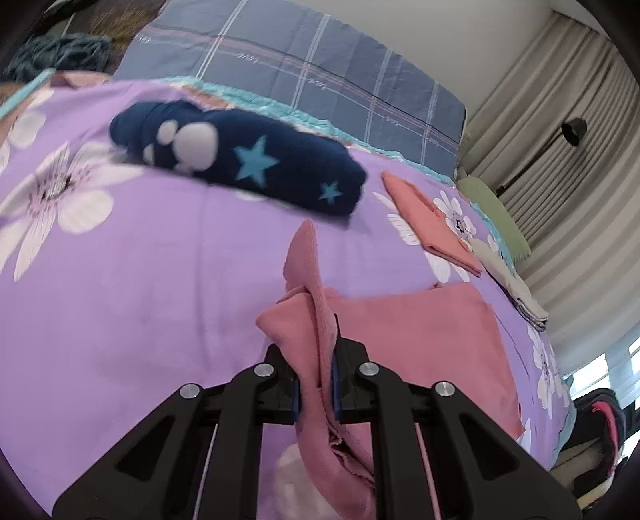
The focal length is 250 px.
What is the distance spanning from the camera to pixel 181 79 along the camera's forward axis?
16.98 inches

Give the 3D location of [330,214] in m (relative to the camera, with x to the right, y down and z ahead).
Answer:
(0.015, -0.056, 0.302)

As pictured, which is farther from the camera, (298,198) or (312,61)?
(312,61)

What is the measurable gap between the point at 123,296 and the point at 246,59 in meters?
0.757

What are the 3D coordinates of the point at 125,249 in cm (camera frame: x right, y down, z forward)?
(-16.2, -0.9, 16.1)

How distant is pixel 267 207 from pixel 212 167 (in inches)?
3.38

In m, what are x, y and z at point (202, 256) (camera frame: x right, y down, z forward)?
(-0.099, -0.003, 0.195)

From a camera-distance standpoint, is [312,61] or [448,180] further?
[448,180]

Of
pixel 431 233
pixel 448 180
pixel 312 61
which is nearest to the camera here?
pixel 431 233

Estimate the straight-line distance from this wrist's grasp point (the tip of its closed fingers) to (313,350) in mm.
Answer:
41

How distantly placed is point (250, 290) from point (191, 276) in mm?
51

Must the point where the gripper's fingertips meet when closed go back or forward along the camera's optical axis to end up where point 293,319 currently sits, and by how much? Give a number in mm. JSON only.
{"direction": "back", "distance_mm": 30}

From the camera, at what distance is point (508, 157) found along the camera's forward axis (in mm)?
1023

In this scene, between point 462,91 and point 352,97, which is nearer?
point 352,97

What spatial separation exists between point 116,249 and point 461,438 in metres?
0.243

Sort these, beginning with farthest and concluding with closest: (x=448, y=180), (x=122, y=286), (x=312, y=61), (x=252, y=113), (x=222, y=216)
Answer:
1. (x=448, y=180)
2. (x=312, y=61)
3. (x=252, y=113)
4. (x=222, y=216)
5. (x=122, y=286)

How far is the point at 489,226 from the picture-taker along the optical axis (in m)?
0.842

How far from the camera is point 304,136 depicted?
270 millimetres

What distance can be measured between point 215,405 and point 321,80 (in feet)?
2.950

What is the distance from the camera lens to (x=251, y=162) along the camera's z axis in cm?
25.9

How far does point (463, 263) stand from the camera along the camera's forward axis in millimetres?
405

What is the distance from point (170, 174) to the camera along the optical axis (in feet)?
0.827

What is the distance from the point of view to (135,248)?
0.166 meters

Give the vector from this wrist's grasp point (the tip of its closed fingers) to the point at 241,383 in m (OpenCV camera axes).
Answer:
(-0.024, 0.004, -0.062)

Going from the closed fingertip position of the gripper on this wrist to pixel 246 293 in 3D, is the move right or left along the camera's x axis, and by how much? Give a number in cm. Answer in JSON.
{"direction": "left", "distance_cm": 5.8}

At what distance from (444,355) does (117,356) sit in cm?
32.1

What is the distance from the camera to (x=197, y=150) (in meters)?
0.244
